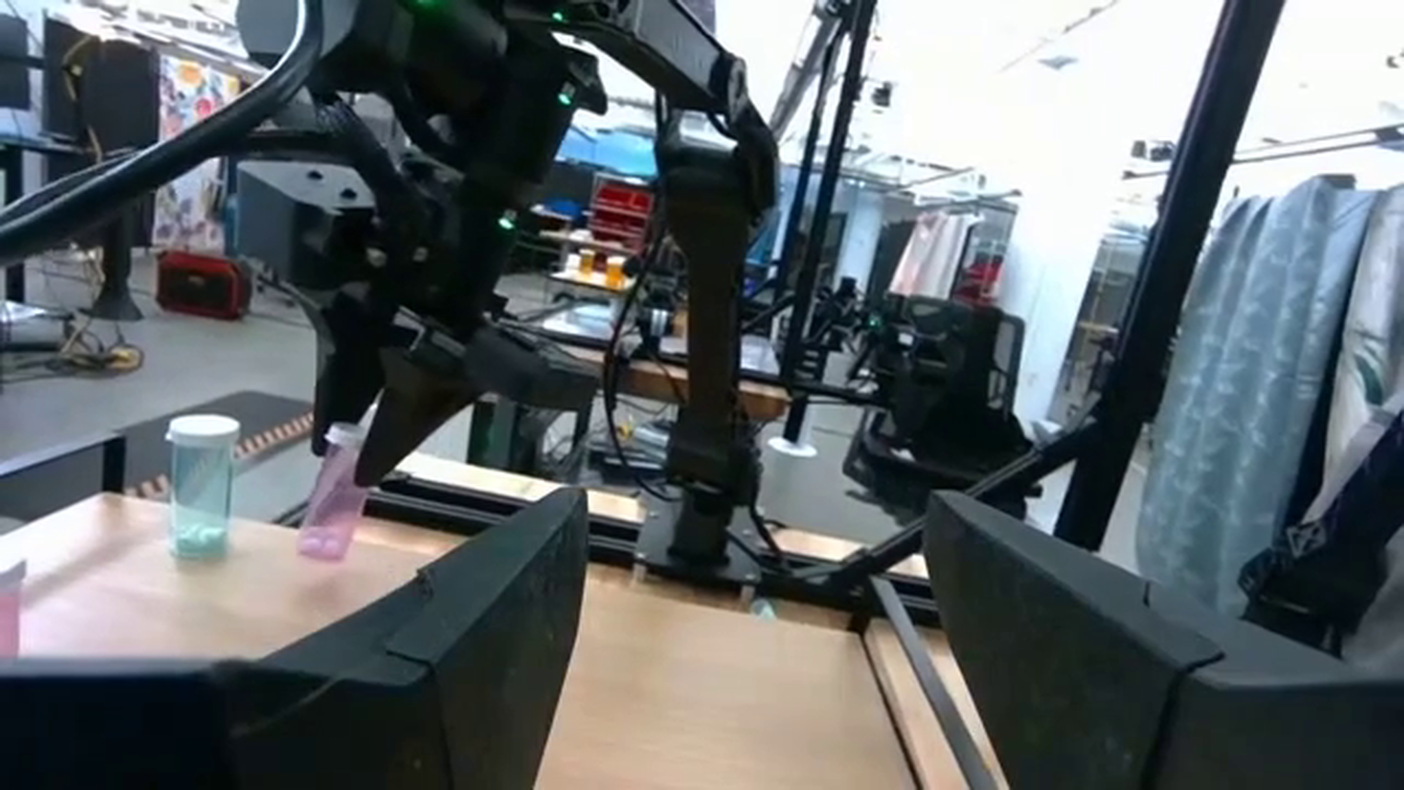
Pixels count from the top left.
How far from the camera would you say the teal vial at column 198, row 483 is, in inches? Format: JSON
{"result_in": 12.7}
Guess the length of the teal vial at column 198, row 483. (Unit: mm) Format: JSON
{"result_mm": 69}
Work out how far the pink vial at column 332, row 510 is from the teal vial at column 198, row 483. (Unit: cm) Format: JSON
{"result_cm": 5.7}
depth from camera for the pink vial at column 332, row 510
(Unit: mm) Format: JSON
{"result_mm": 350}
